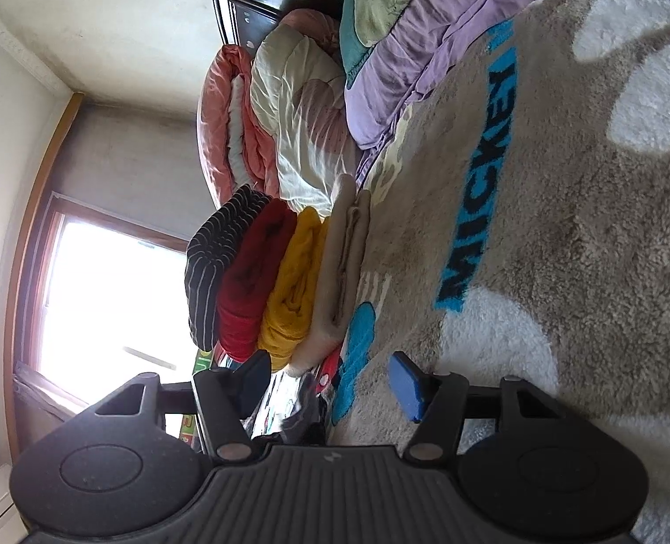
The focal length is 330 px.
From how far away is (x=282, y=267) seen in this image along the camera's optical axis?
357 mm

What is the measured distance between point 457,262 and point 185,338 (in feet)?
6.502

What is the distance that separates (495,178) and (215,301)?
29.7cm

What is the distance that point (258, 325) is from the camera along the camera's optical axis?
352mm

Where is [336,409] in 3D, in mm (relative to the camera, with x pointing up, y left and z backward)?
(-114, -2, -254)

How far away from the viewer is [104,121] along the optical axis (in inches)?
64.57

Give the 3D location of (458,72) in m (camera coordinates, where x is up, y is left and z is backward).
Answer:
(0.162, -0.100, -0.214)

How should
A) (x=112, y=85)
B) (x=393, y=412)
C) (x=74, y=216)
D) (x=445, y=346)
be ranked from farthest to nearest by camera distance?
(x=74, y=216), (x=112, y=85), (x=393, y=412), (x=445, y=346)

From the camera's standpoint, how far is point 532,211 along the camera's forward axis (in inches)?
4.11

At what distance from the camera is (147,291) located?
1795 mm

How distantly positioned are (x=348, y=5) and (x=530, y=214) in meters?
0.464

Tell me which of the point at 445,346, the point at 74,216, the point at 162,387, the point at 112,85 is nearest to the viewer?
the point at 162,387

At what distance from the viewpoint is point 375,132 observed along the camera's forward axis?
1.409ft

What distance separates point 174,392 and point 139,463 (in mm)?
38

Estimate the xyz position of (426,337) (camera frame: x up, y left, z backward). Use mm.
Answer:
(-33, -46, -157)

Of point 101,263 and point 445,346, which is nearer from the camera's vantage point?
point 445,346

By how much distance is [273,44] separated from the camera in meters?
0.537

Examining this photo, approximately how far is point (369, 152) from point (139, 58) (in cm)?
138.5

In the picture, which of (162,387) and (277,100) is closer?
(162,387)

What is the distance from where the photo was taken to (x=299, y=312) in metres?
0.334

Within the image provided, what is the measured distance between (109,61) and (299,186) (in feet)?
4.681

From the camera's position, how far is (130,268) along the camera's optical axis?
5.820ft

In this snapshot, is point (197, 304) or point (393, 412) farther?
point (197, 304)
